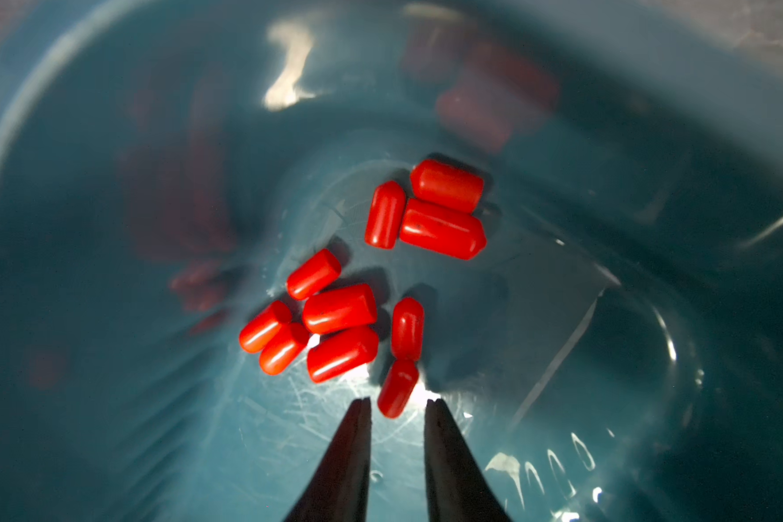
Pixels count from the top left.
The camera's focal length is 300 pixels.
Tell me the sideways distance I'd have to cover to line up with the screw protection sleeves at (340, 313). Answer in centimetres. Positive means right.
-1.7
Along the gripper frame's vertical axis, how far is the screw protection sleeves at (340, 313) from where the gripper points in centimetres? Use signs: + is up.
3.0
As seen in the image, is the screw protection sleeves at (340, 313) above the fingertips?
yes
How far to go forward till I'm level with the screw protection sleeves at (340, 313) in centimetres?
1.2
